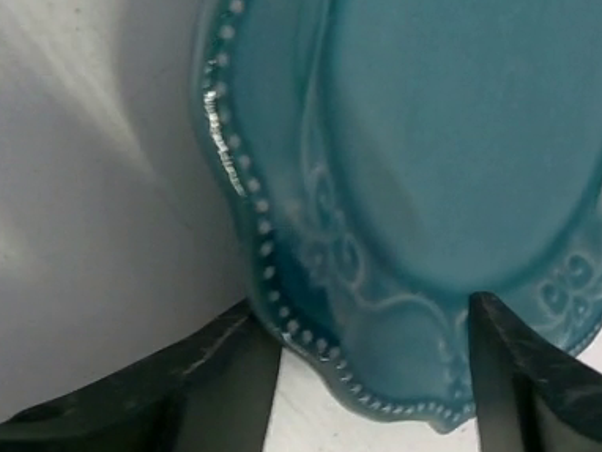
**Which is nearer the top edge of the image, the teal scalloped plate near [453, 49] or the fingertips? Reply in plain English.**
The teal scalloped plate near [453, 49] is closer to the top edge than the fingertips.

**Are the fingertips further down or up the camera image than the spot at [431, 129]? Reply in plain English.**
The fingertips are further down in the camera image.

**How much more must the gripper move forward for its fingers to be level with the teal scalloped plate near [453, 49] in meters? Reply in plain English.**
Depth-wise, along the approach, the teal scalloped plate lies in front of the fingers by 0.058 metres.

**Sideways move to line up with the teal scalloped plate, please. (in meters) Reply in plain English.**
To line the gripper up with the teal scalloped plate, it needs to move 0.021 metres to the right.

